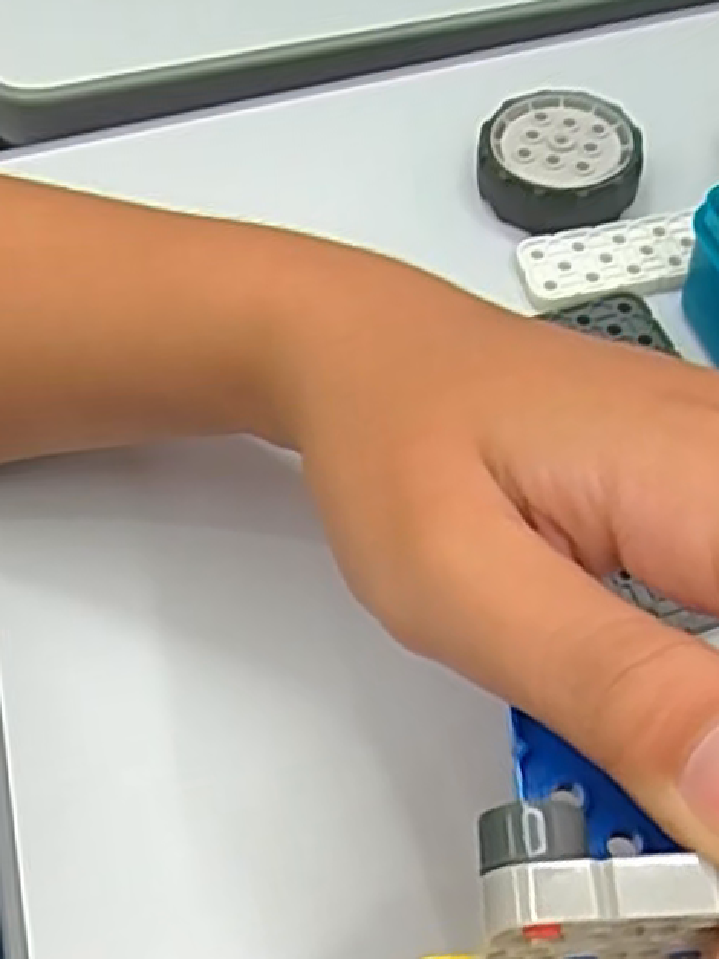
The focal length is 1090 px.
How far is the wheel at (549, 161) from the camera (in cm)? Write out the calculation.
Opposite edges: (476, 161), (643, 161)
Physical size ≈ 5.0 cm
Size in the image = 643 - 476 = 167 px
Distance = focal length · physical size / size in the image = 1090 · 5.0 / 167 = 32.6 cm
